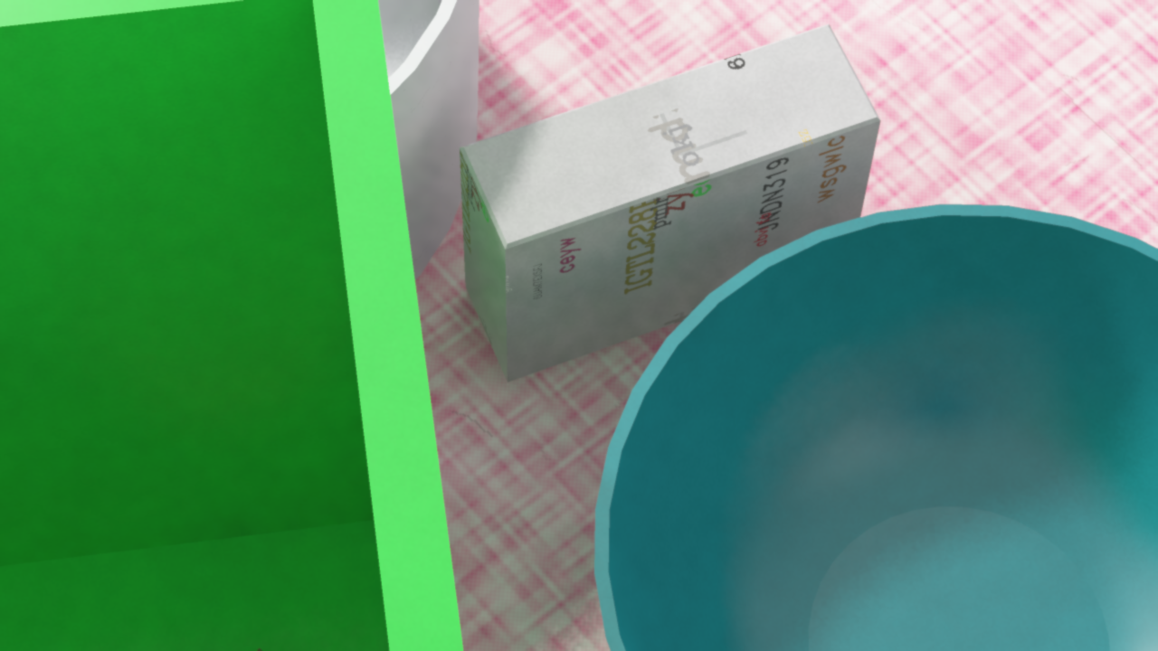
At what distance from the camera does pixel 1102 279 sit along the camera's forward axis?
0.639 m

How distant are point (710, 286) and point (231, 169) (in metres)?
0.191

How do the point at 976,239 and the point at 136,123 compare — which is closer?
the point at 136,123

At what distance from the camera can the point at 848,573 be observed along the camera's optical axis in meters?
0.651

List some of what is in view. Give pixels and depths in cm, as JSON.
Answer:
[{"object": "box", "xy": [659, 196], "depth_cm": 62.5}]

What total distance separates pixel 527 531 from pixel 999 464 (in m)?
0.113

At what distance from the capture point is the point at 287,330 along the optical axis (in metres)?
0.568

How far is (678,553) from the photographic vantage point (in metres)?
0.629

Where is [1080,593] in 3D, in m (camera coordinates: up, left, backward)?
(-0.063, -0.117, -0.649)

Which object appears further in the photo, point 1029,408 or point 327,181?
point 1029,408

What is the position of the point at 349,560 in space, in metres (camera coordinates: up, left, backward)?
(-0.055, 0.054, -0.652)

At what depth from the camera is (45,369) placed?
0.568 meters

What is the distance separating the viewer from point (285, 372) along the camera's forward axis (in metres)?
0.584

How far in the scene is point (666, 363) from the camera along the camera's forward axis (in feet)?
2.014

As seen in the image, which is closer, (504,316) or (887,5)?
(504,316)

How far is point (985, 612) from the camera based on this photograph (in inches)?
25.46

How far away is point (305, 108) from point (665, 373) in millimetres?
146

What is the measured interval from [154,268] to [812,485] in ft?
0.614
